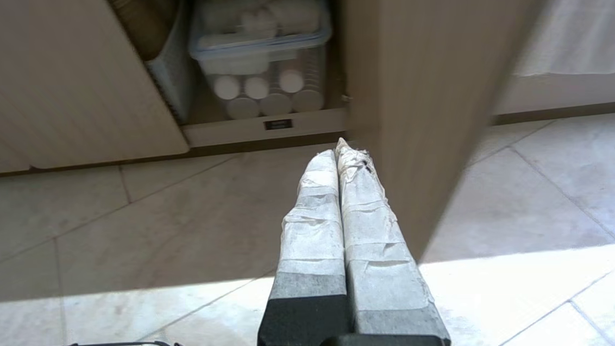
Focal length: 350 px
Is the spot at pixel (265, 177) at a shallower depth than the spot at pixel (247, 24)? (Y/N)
N.
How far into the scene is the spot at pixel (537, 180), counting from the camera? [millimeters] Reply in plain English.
I'd say 832 millimetres.
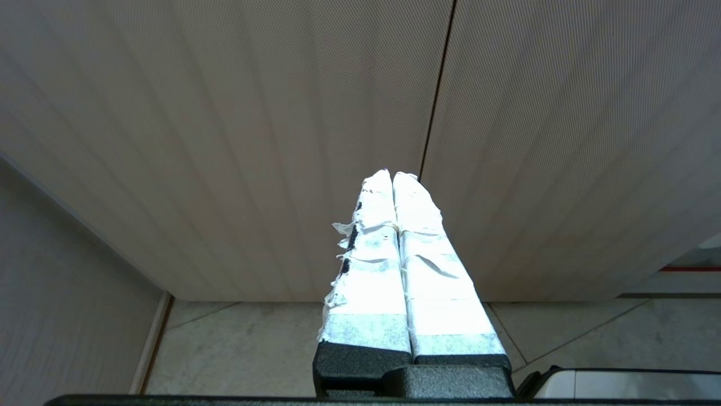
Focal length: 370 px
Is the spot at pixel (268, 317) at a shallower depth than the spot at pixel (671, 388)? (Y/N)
N.
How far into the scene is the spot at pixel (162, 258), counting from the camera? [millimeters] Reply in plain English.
I'd say 571 millimetres.
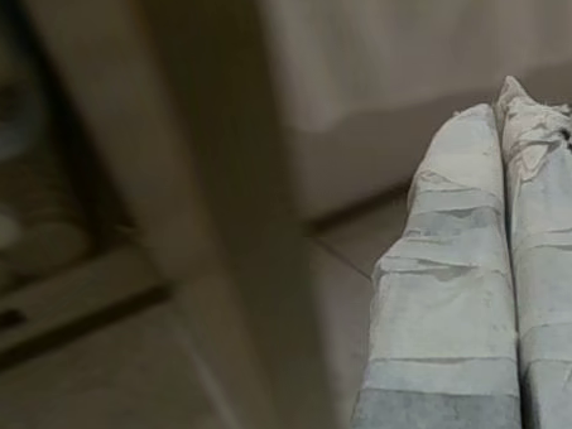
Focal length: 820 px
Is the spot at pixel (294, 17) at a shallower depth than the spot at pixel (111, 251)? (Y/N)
Y.
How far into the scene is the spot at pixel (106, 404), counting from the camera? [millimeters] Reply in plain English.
I'd say 920 millimetres.
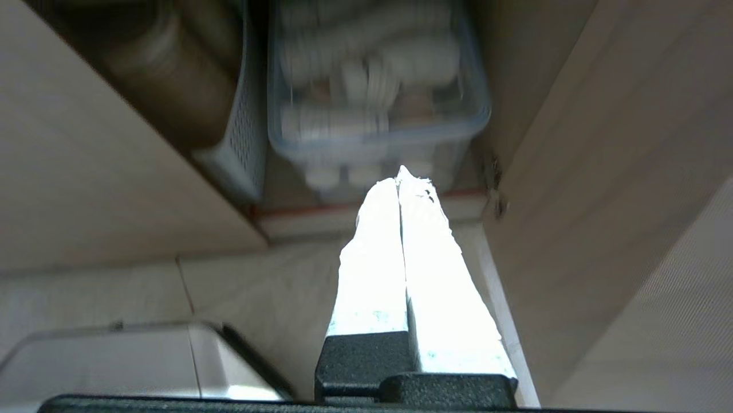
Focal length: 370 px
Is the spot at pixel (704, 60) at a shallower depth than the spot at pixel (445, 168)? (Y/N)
Y.
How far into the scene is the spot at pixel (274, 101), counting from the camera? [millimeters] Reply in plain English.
I'd say 528 millimetres.
